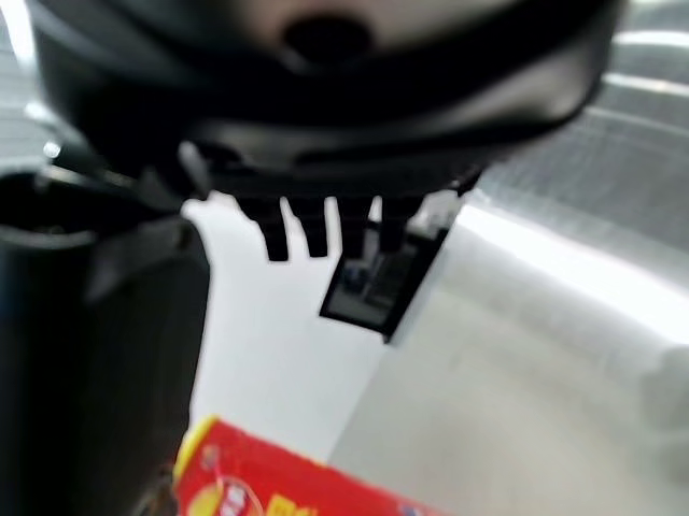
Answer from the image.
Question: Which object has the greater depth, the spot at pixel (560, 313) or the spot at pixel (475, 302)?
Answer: The spot at pixel (475, 302), it's more distant.

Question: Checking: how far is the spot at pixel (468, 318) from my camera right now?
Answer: The spot at pixel (468, 318) sits about 13.3 in away.

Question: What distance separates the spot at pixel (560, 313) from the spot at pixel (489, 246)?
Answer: Roughly 5.6 in.

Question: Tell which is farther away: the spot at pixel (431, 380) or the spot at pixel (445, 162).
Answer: Looks like the spot at pixel (431, 380).

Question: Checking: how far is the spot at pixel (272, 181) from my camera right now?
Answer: 2.7 in.

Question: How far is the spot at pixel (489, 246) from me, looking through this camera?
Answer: Roughly 13.8 in from the viewpoint.

